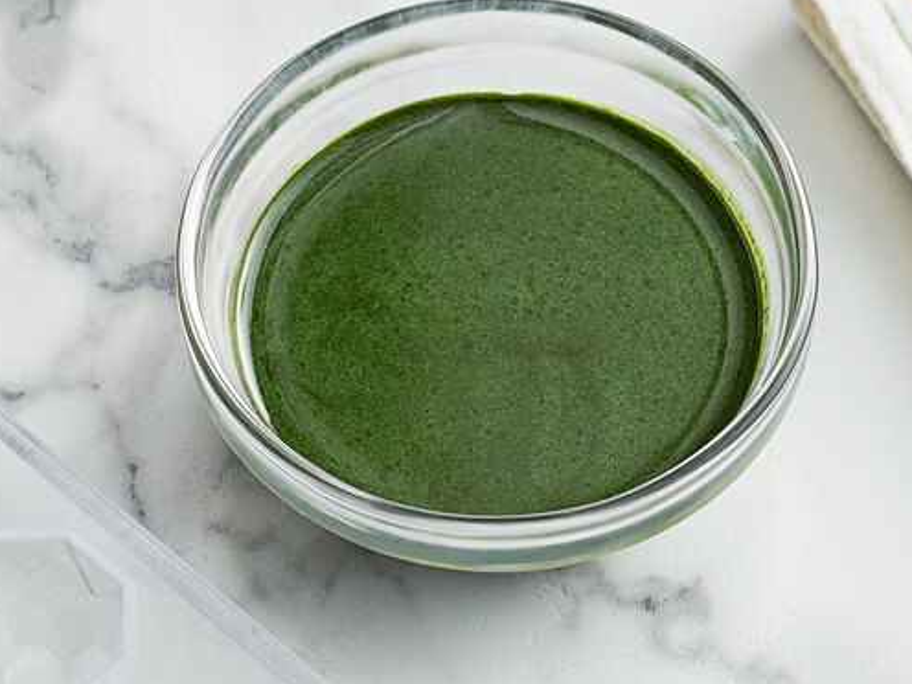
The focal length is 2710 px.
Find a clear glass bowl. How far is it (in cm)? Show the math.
Pixel: (502, 68)
Edges: (177, 256), (811, 234)
Size in pixels = √((811 - 177)² + (256 - 234)²) = 634 px
Actual size ≈ 9.4 cm
Distance from the camera = focal length · actual size / size in pixels = 2710 · 9.4 / 634 = 40.2 cm
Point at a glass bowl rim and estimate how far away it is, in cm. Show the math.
Pixel: (535, 521)
Edges: (177, 267), (811, 306)
Size in pixels = √((811 - 177)² + (306 - 267)²) = 635 px
Actual size ≈ 8.8 cm
Distance from the camera = focal length · actual size / size in pixels = 2710 · 8.8 / 635 = 37.6 cm
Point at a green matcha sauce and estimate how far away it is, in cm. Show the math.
Pixel: (501, 306)
Edges: (236, 309), (762, 302)
Size in pixels = √((762 - 236)² + (309 - 302)²) = 526 px
Actual size ≈ 7.7 cm
Distance from the camera = focal length · actual size / size in pixels = 2710 · 7.7 / 526 = 39.7 cm
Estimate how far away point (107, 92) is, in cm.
44.2
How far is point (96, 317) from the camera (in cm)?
42.4
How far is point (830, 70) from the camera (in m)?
0.45
